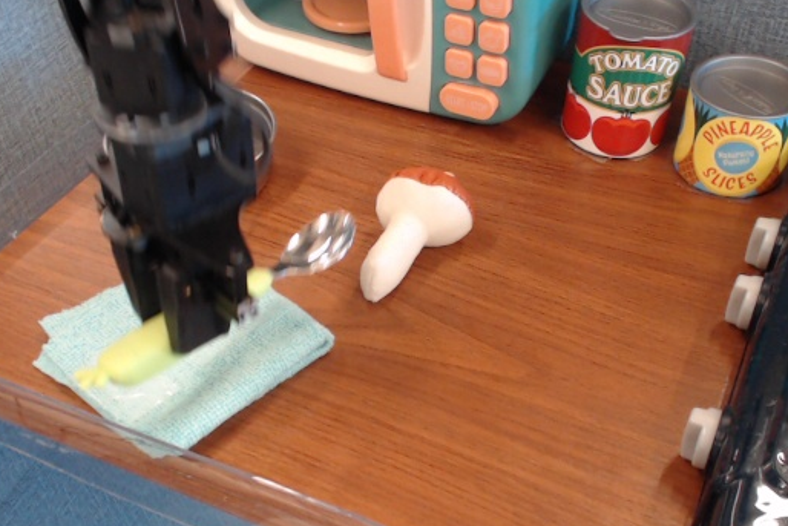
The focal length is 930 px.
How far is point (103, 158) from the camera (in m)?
0.395
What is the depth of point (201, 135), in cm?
35.0
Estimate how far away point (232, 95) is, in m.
0.357
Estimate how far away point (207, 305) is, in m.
0.396
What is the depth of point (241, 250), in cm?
35.6
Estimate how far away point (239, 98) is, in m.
0.361
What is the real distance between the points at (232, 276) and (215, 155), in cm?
4.8
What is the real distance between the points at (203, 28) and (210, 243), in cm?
7.9
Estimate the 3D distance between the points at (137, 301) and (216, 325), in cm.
3.7
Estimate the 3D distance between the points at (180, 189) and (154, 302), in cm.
7.7
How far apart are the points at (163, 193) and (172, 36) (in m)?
0.060
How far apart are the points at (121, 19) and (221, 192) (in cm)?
7.7
